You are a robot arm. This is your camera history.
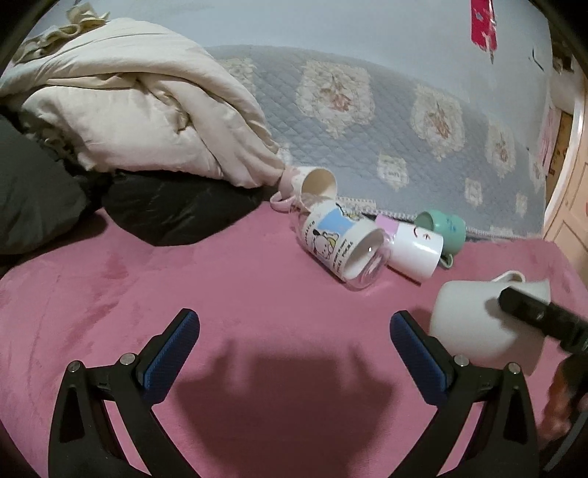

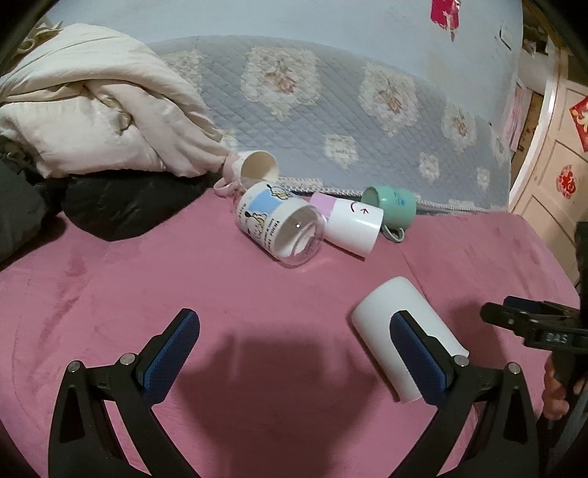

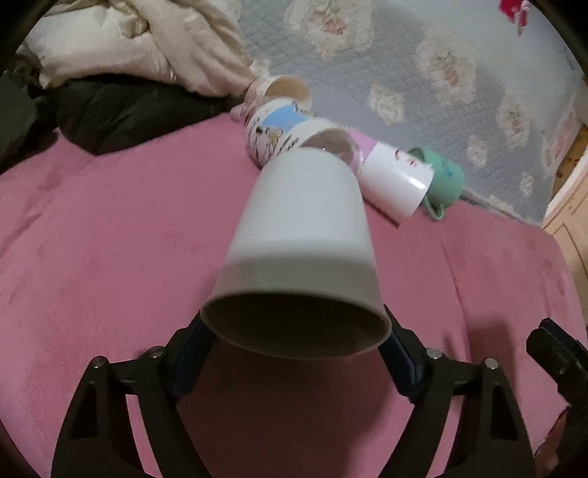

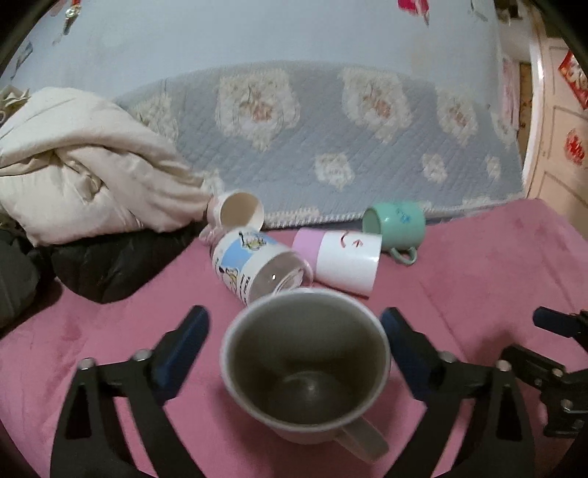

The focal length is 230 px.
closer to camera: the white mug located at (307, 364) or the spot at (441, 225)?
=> the white mug located at (307, 364)
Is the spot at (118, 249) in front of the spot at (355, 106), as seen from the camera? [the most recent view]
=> yes
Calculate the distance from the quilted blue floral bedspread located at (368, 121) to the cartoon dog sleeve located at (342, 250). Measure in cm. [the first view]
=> 39.7 cm
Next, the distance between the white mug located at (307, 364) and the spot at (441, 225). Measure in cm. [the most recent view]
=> 47.2 cm
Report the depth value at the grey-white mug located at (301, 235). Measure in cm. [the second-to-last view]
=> 8.0 cm
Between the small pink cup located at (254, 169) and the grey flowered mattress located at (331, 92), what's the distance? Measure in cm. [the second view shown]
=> 29.9 cm
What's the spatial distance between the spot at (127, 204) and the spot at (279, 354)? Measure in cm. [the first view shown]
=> 25.2 cm
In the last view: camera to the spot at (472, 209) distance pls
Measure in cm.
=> 49.7 cm
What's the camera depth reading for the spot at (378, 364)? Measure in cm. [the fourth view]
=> 9.7 cm
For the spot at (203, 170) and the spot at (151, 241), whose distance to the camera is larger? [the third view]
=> the spot at (203, 170)
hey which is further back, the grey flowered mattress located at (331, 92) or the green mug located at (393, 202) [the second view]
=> the grey flowered mattress
